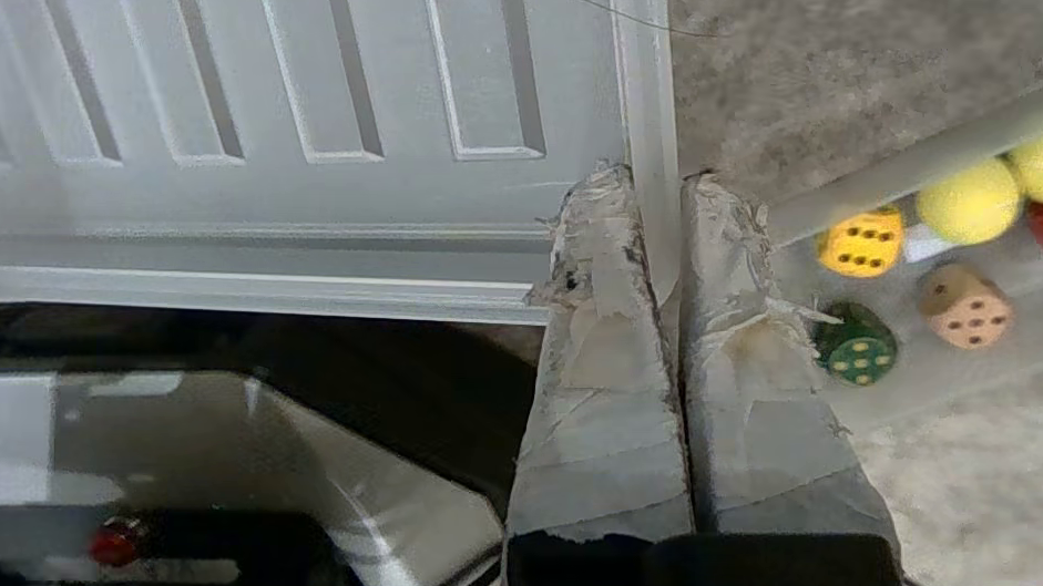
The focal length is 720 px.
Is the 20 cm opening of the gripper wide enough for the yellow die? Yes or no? yes
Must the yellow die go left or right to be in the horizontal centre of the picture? left
